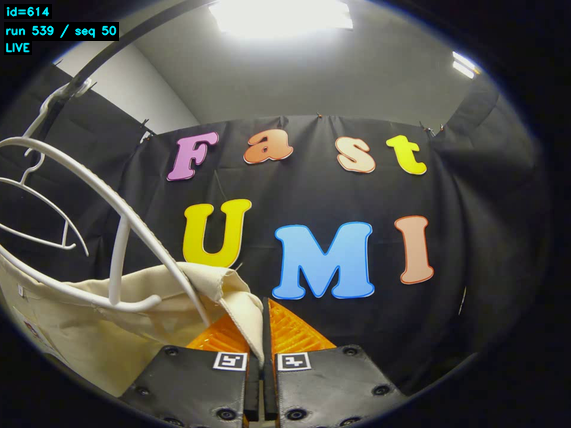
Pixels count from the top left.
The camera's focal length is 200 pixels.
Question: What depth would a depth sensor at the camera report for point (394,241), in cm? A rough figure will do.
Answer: 59 centimeters.

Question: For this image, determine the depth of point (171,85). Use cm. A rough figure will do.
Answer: 151 centimeters.

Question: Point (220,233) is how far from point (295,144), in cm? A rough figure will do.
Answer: 54 centimeters.

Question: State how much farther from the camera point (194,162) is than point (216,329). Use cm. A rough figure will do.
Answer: 72 centimeters.

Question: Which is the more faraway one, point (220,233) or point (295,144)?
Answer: Point (295,144).

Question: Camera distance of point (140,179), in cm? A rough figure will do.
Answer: 78 centimeters.

